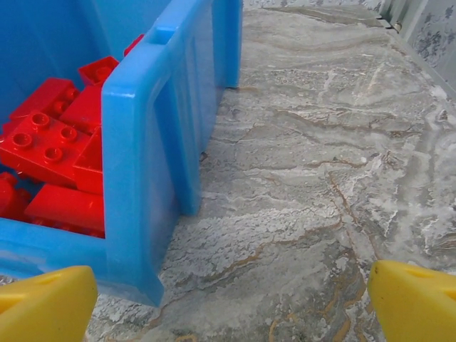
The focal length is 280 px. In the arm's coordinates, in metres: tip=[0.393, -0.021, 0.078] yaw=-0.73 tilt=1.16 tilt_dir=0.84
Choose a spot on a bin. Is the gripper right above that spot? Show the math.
Bin: pixel (62, 35)
Where the gripper would land: (232, 321)
Offset right in the image ≈ -0.134 m
Offset up in the image ≈ 0.194 m
Image right, in the arm's axes = (cos(yaw), sin(yaw)) = (cos(-0.73), sin(-0.73)) = (0.745, -0.667)
Image up, in the arm's axes = (-sin(yaw), cos(yaw)) = (0.667, 0.745)
Move = offset right * image right + offset up * image up = -0.134 * (0.745, -0.667) + 0.194 * (0.667, 0.745) = (0.030, 0.234) m
New position = tip + move = (0.393, -0.021) + (0.030, 0.234) = (0.423, 0.213) m
Length of the move = sqrt(0.030^2 + 0.234^2) = 0.236 m
Lined up (within 0.02 m)? 0.236 >= 0.02, so no
